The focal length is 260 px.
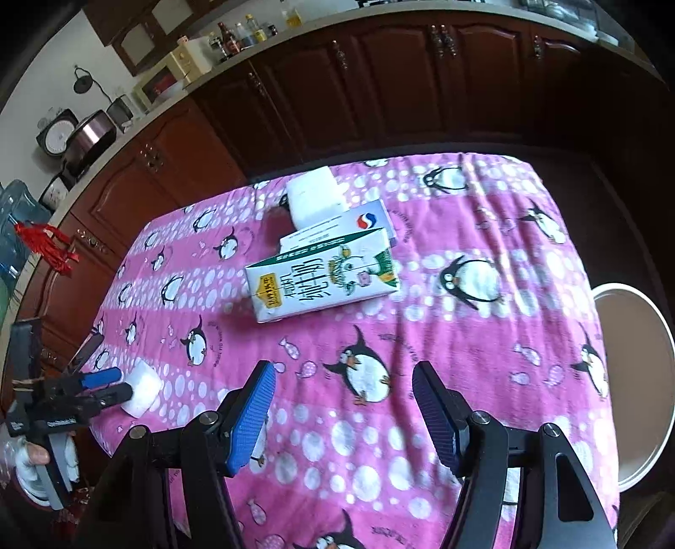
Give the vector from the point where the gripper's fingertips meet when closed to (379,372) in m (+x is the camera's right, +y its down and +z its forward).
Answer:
(0.028, 0.016, 0.052)

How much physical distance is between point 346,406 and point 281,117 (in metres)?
1.306

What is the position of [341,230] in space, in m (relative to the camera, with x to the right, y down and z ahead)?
(0.002, -0.064, 0.235)

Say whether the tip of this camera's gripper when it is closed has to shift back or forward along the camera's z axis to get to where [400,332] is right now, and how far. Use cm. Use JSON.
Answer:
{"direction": "forward", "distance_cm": 6.2}

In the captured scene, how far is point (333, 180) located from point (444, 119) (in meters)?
1.048

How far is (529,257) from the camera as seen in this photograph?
17.8 centimetres

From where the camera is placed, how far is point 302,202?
26.3 centimetres

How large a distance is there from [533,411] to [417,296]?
0.411 ft

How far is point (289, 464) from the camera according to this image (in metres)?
0.161

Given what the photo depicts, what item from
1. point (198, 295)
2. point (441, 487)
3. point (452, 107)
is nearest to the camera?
point (441, 487)

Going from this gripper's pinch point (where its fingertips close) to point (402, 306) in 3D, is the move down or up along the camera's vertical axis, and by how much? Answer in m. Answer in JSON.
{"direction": "up", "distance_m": 0.031}

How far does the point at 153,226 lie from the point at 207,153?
0.859 m

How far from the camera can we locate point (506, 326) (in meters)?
0.162

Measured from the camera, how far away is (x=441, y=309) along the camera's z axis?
0.189m

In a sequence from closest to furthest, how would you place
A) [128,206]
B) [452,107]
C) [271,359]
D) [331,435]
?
[331,435], [271,359], [128,206], [452,107]

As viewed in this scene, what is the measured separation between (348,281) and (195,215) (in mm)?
389

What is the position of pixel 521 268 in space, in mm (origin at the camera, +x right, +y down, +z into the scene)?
(151, -26, 178)

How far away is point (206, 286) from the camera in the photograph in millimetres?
300

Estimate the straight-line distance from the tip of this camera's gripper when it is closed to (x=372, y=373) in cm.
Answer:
6.1

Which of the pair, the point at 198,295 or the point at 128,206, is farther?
the point at 128,206

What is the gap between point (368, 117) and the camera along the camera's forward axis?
3.198ft

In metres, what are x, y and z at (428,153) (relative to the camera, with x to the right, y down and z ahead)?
(0.442, -0.723, 1.089)

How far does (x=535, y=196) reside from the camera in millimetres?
203

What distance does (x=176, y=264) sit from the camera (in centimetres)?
36.1

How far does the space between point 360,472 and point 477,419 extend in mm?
111

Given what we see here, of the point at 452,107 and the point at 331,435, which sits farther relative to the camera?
the point at 452,107
